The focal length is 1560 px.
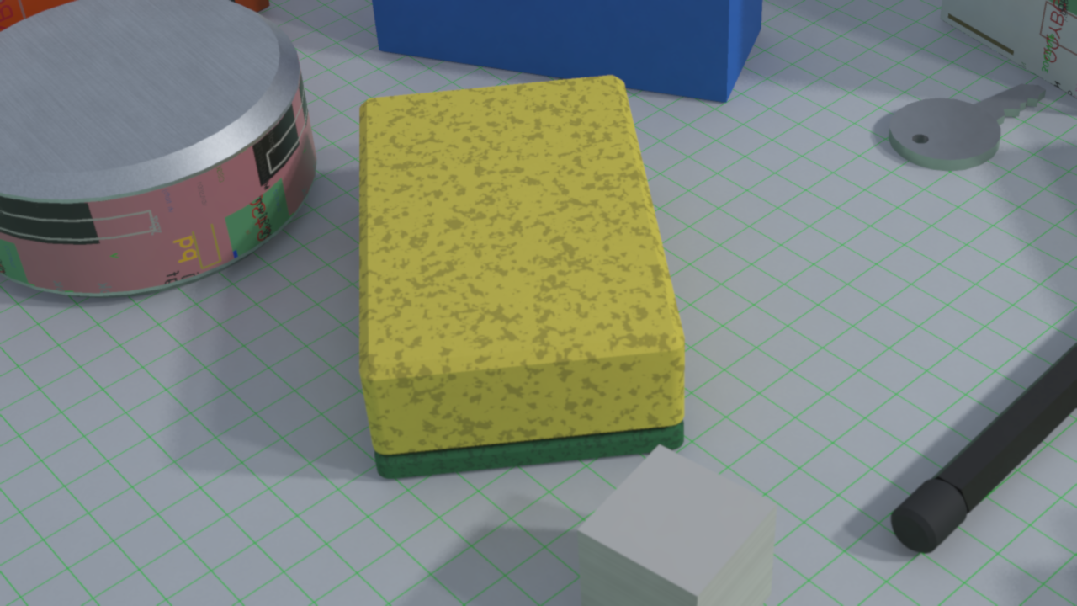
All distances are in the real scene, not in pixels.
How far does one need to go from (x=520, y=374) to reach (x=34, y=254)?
122 mm

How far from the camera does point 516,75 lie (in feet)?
1.36

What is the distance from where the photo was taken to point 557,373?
0.29 m

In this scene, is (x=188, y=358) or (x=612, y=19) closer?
(x=188, y=358)

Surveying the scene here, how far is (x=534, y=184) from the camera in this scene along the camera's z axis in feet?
1.07

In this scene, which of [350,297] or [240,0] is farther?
[240,0]

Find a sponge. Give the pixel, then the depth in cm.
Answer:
[512,281], 30.3 cm

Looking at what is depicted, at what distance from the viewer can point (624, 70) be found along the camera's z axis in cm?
40.2

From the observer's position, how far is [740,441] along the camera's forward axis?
0.31 m

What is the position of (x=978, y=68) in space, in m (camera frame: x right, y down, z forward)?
(0.114, -0.061, 0.404)

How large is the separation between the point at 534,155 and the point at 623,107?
2.6 cm

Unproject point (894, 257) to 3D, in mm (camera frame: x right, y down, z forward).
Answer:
(80, -10, 348)

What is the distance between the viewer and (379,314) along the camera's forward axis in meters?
0.30

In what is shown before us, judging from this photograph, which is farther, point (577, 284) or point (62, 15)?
point (62, 15)

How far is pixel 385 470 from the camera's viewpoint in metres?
0.30

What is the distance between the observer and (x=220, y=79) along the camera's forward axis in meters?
0.35

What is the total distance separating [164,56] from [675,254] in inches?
5.01

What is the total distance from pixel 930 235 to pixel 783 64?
0.08 meters
